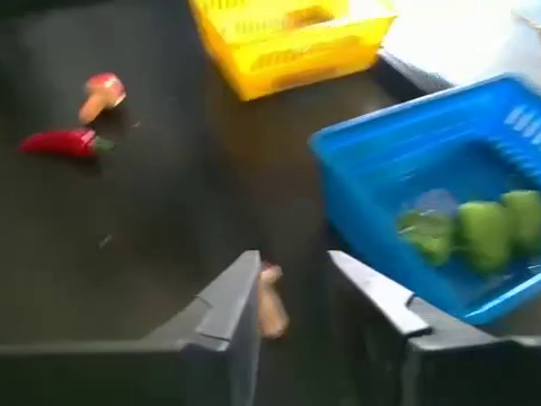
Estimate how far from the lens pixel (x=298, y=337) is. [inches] 7.2
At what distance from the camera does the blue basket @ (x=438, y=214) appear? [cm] 21.0
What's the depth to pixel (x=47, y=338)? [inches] 6.9
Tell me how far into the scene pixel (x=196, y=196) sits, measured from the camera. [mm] 237
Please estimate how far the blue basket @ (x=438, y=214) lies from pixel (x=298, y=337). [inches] 4.2
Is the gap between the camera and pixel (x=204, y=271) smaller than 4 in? No.
